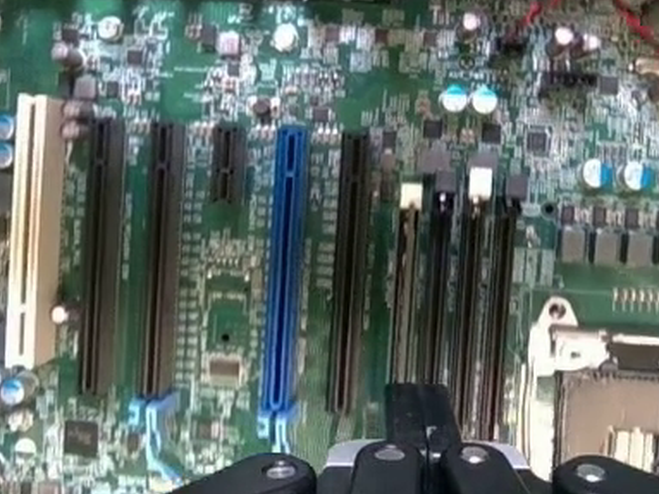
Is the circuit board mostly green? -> Yes, it is mostly green.
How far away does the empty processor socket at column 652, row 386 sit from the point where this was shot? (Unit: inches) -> 8.4
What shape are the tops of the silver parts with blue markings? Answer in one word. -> Round
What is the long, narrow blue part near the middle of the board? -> It is an expansion slot on a computer motherboard.
